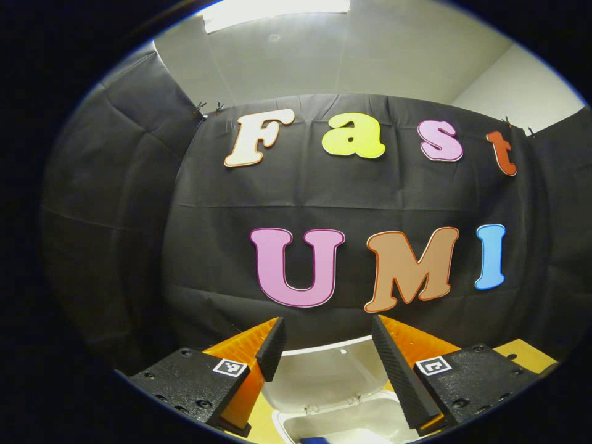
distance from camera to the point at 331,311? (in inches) 22.0in
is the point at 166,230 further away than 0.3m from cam yep
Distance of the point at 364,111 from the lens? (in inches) 25.0in
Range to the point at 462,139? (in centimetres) 50.0cm
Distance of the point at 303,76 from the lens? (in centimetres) 135.9cm
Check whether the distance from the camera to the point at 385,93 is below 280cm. yep
